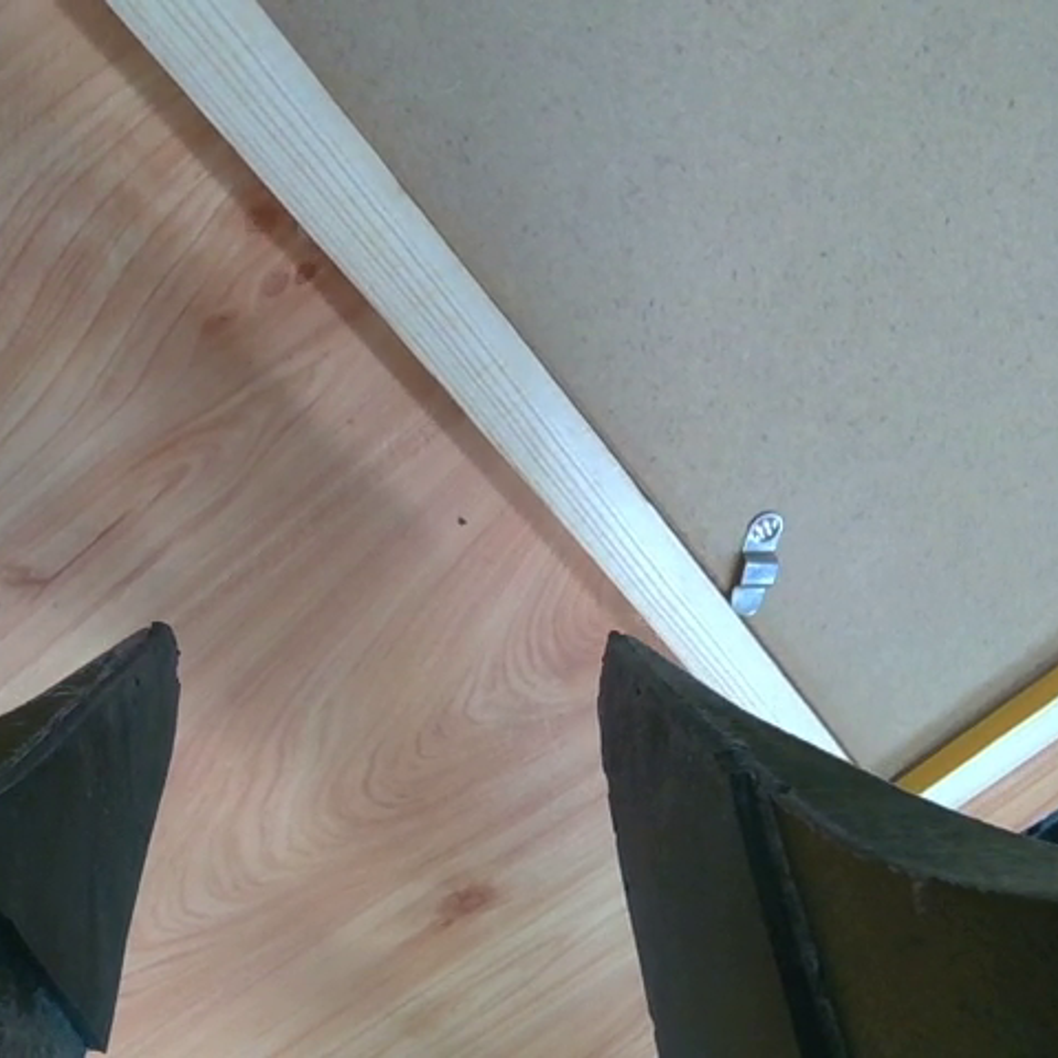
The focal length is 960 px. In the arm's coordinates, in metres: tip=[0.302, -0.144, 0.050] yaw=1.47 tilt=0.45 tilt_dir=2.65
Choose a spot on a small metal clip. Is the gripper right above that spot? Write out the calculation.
Small metal clip: pixel (763, 530)
Where the gripper would land: (347, 531)
Error right in the image ≈ 0.090 m
Error up in the image ≈ -0.008 m
Image right, in the arm's axes = (cos(yaw), sin(yaw)) = (cos(1.47), sin(1.47)) = (0.101, 0.995)
Image up, in the arm's axes = (-sin(yaw), cos(yaw)) = (-0.995, 0.101)
Move = error right × image right + error up × image up = 0.090 × (0.101, 0.995) + (-0.008) × (-0.995, 0.101) = (0.017, 0.089) m
Goal = tip + move = (0.302, -0.144) + (0.017, 0.089) = (0.319, -0.055) m
Length of the move = √(0.017² + 0.089²) = 0.091 m
Lined up (within 0.02 m)? 0.091 ≥ 0.02, so no
